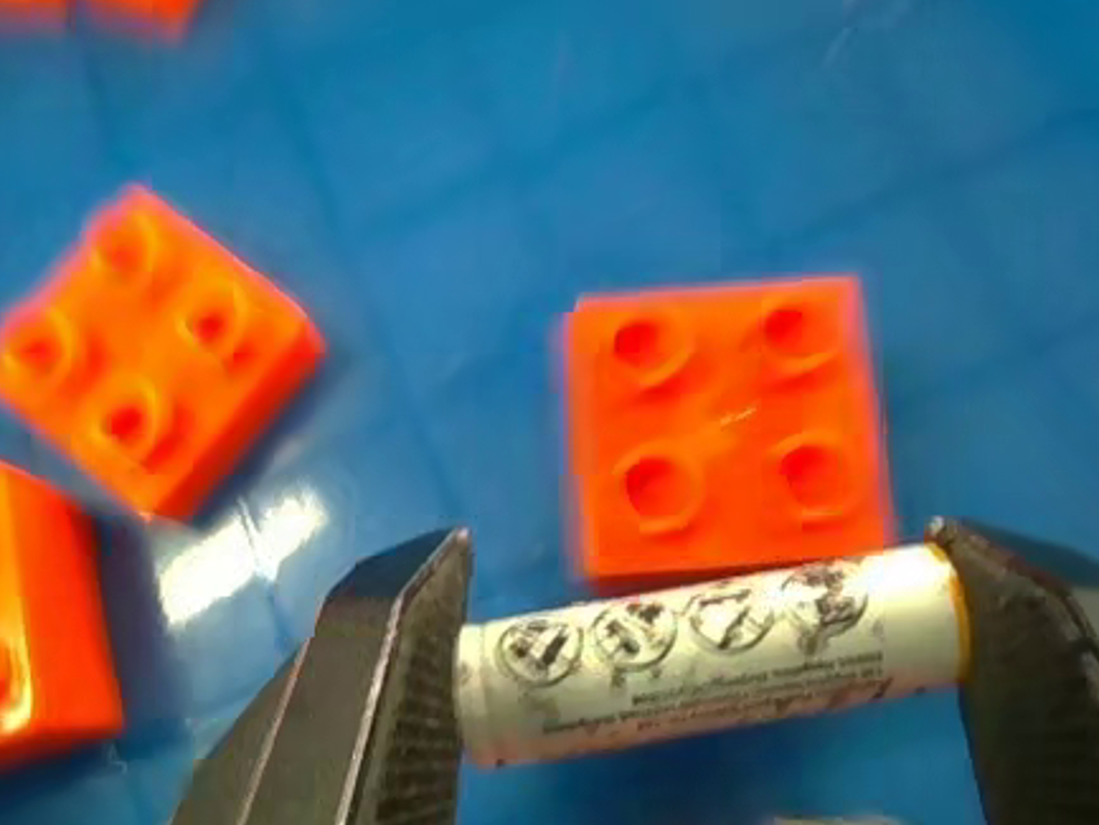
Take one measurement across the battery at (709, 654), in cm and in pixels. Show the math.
Actual span: about 1.4 cm
Edges: (697, 585), (723, 727)
Apparent span = sqrt((723 - 697)^2 + (727 - 585)^2) = 144 px
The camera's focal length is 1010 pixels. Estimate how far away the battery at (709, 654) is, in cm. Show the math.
Distance from the camera = focal length * actual span / apparent span = 1010 * 1.4 / 144 = 9.8 cm
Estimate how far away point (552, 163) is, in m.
0.144
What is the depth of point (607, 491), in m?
0.114
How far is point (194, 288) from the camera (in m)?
0.127
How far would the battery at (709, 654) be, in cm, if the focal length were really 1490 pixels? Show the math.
Distance from the camera = focal length * actual span / apparent span = 1490 * 1.4 / 144 = 14.5 cm
